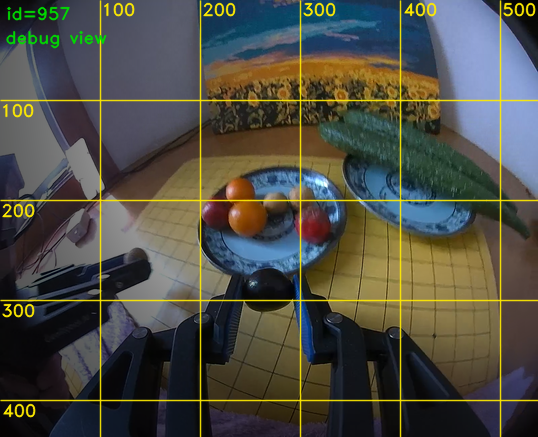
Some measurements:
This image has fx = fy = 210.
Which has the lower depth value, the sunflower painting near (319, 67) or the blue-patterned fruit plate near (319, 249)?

Closer: the blue-patterned fruit plate

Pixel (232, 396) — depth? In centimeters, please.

Close to 10.9 centimetres.

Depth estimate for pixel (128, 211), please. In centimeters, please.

That's 29.5 centimetres.

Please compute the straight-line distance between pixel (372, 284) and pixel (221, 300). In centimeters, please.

Best guess: 12.0 centimetres.

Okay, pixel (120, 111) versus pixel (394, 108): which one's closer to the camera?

Pretty sure it's pixel (394, 108).

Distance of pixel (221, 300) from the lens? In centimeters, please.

Maybe 9.1 centimetres.

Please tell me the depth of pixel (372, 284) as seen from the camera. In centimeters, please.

Maybe 14.7 centimetres.

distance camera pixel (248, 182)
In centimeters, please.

Roughly 21.4 centimetres from the viewpoint.

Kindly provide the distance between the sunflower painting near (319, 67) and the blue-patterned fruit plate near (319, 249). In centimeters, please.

It comes to 34.0 centimetres.

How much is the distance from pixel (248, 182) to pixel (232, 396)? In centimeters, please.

Just about 19.8 centimetres.

